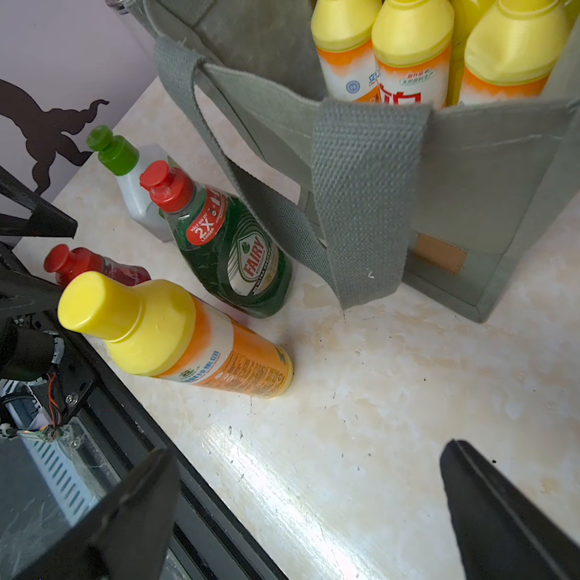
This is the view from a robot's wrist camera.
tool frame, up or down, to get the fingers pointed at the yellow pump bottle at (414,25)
up
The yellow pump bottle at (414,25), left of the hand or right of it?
right
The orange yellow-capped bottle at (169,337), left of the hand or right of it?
left
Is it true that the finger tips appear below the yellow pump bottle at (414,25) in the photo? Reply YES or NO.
YES
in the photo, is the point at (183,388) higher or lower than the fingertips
higher
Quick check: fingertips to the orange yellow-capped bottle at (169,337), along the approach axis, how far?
~8.5 centimetres
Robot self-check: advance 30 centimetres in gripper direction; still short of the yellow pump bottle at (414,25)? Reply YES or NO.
NO
